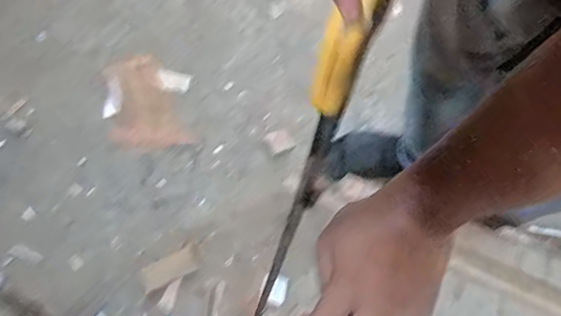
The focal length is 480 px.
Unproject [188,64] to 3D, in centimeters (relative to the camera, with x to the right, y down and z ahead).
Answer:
(-23.6, -23.9, 124.2)

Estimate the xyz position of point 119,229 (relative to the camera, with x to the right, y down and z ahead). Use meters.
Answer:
(-0.364, 0.161, 1.093)

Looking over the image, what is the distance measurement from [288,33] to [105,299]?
789mm

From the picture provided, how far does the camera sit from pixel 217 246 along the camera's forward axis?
43.23 inches

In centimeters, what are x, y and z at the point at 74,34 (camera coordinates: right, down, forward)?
(-54.1, -32.5, 126.8)

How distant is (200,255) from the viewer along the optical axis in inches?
42.79

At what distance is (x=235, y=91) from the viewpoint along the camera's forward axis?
4.017ft

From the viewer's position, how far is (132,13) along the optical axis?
1301 millimetres

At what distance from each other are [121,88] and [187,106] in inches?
6.94

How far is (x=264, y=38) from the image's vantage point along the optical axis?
127.5cm

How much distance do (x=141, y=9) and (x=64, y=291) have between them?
2.440 ft

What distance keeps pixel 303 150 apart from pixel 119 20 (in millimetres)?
610

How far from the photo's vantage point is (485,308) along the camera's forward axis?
38.4 cm

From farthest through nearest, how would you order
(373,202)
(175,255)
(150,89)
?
(150,89) > (175,255) > (373,202)

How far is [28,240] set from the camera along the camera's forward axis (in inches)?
42.58

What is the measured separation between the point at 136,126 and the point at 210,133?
18.2cm

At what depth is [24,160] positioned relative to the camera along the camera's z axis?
1.154m

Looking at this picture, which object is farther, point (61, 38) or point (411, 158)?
point (61, 38)

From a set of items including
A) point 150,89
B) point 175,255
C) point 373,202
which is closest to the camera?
point 373,202

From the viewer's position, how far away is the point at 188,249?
3.565 ft

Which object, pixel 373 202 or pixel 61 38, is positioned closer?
pixel 373 202

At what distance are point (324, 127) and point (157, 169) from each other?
42.0cm

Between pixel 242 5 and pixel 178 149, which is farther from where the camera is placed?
pixel 242 5
